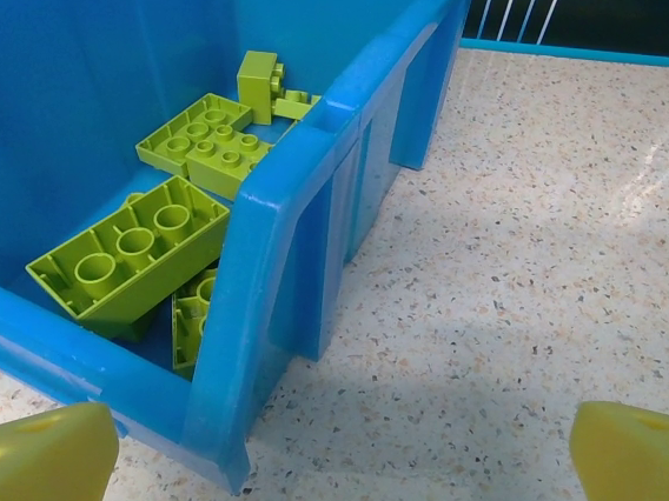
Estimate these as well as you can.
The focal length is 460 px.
> Tell me the distance between the camera and the spot at pixel [101, 166]. A rough figure will do. Use a full sentence.
From the lens, the spot at pixel [101, 166] is about 23 cm away.
> I'd like the distance from the camera to the spot at pixel [492, 496]. A rough figure will do. Use a full sentence.
Seen from the camera, the spot at pixel [492, 496] lies at a depth of 16 cm.
> need distance the spot at pixel [101, 166] to the spot at pixel [492, 496]
A rough figure will do. Use a full sentence.
The actual distance between the spot at pixel [101, 166] and the spot at pixel [492, 496] is close to 22 cm.
> Depth to the spot at pixel [545, 137], please. A rough figure will do. Use a full sentence.
The distance from the camera to the spot at pixel [545, 137] is 31 cm.
> What's the additional depth of the spot at pixel [283, 49] compared with the spot at pixel [377, 331]? A rough figure will do. Use a full sentence.
From the camera, the spot at pixel [283, 49] is more distant than the spot at pixel [377, 331] by 8 cm.
> the depth at the spot at pixel [507, 329]? A rough figure will do. Use a full sentence.
In camera coordinates, the spot at pixel [507, 329] has a depth of 21 cm.
> The spot at pixel [432, 341] is how far from the camera? A rough figure will do. Tell me briefly.
The depth of the spot at pixel [432, 341] is 20 cm.
> What's the distance between the spot at pixel [545, 137] and the spot at pixel [507, 329]? A rough figure will do. Use a full sentence.
Going straight from the spot at pixel [545, 137] to the spot at pixel [507, 329] covers 16 cm.
